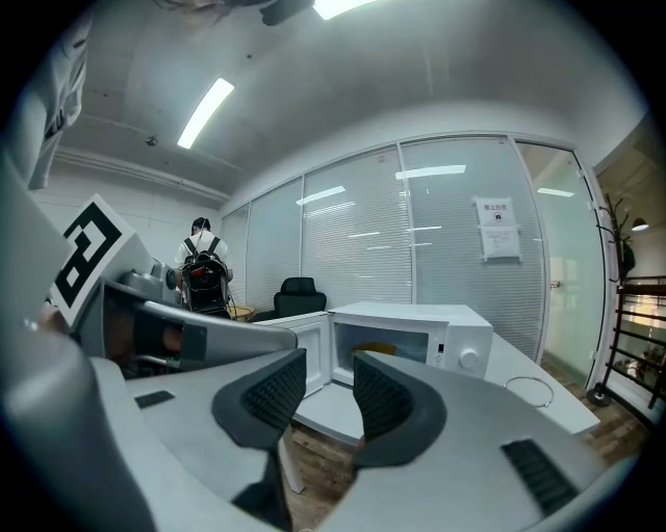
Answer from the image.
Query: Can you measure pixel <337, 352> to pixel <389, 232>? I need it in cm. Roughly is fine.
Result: They're about 101 cm apart.
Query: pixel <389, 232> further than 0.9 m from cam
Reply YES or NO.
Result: YES
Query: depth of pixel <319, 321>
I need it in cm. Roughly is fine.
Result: About 44 cm.
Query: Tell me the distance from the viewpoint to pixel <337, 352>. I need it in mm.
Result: It's about 500 mm away.
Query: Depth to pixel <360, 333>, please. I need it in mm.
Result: Looks like 623 mm.
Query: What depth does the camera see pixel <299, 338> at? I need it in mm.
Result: Its depth is about 394 mm.
